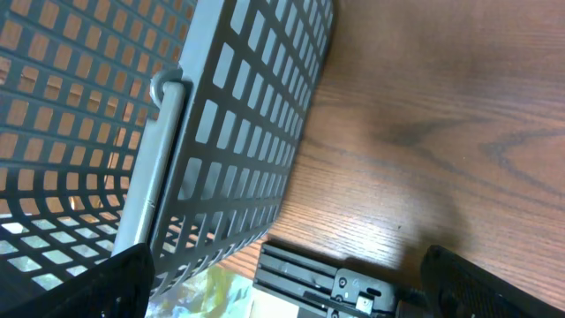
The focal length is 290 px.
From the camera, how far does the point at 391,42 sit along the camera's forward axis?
1.211 feet

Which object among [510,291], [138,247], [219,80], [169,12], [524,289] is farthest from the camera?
[169,12]

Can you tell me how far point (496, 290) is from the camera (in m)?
0.06

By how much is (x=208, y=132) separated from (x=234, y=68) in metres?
0.04

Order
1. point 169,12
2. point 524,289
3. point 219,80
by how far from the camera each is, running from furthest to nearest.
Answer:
point 169,12 > point 524,289 > point 219,80

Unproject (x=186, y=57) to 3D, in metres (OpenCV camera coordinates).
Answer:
(-0.047, -0.049, 0.137)

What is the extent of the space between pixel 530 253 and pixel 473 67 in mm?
209

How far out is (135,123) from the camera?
37.3 cm

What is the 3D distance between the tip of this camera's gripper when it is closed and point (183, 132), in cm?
7.6

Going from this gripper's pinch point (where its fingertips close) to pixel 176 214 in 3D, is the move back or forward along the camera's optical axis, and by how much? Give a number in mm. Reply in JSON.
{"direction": "forward", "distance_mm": 53}

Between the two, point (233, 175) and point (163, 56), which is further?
point (163, 56)

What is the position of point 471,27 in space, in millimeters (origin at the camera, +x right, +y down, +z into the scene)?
(222, -156, 337)

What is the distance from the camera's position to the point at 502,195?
0.992ft

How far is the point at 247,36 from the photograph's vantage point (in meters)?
0.17

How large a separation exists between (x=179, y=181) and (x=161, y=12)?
0.31 metres

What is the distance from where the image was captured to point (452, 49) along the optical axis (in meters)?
0.34

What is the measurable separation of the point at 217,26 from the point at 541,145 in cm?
34.3

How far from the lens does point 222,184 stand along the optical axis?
0.645 feet

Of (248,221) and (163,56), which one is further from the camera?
(163,56)

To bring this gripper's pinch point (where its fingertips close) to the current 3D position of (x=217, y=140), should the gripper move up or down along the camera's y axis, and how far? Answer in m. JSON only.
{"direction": "up", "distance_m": 0.046}

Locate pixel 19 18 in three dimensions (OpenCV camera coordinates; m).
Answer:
(-0.219, -0.117, 0.235)

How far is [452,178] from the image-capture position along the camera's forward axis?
1.058ft

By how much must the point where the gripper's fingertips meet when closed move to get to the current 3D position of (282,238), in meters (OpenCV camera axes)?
(-0.002, 0.072, 0.292)

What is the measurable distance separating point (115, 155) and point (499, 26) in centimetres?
49.1

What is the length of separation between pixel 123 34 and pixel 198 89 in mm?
257

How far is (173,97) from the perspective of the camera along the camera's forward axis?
0.422ft

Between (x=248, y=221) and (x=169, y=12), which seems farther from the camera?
(x=169, y=12)
